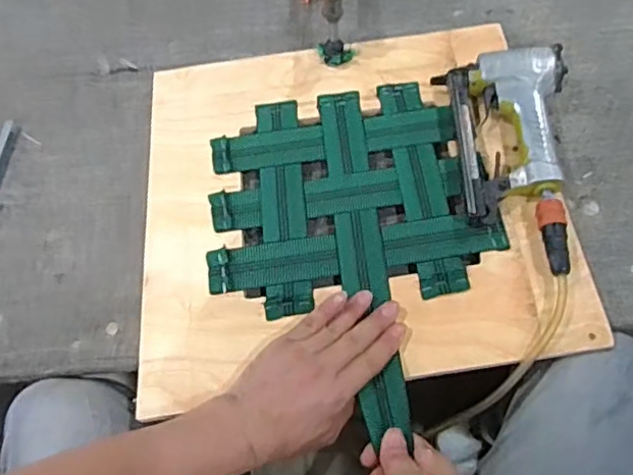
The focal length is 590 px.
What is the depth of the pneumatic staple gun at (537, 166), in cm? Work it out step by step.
Edge pixels: (551, 46), (555, 276)
Actual span: about 23.8 cm
Apparent span = sqrt((555 - 551)^2 + (276 - 46)^2) = 230 px
Depth = focal length * actual span / apparent span = 590 * 23.8 / 230 = 61.1 cm
